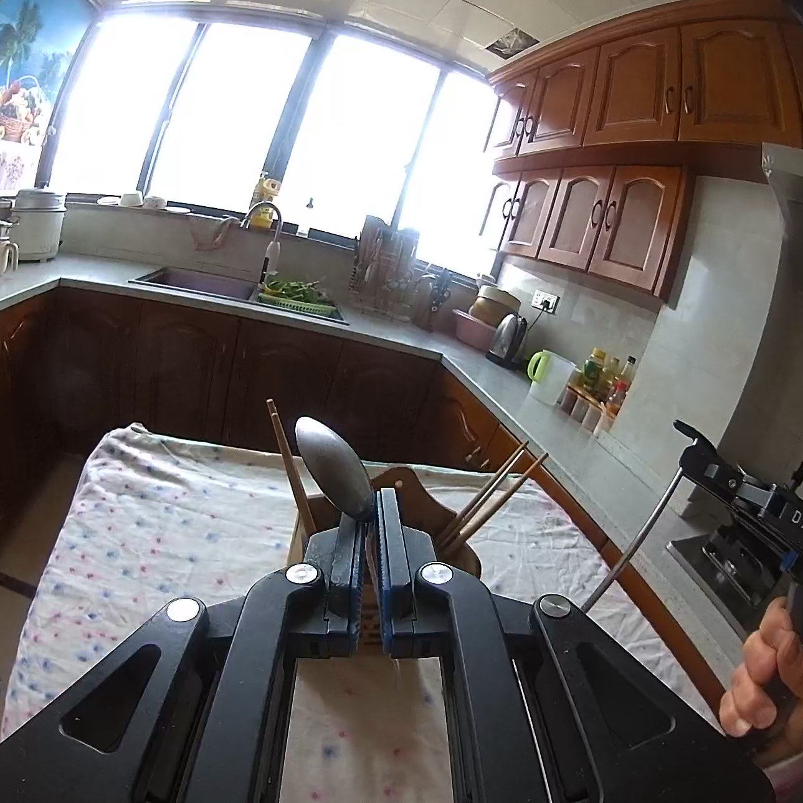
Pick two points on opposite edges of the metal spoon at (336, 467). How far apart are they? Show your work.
Real size ~ 1.4 cm
Edges: (316, 482), (356, 455)
Size in the image = sqrt((356 - 316)**2 + (482 - 455)**2) = 48 px
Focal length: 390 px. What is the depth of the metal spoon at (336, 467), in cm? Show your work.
Distance = focal length * real size / size in the image = 390 * 1.4 / 48 = 11.4 cm
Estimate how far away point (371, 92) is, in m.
1.520
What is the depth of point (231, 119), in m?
1.461
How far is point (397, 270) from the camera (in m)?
1.585
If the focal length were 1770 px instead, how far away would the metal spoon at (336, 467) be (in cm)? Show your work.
Distance = focal length * real size / size in the image = 1770 * 1.4 / 48 = 51.6 cm
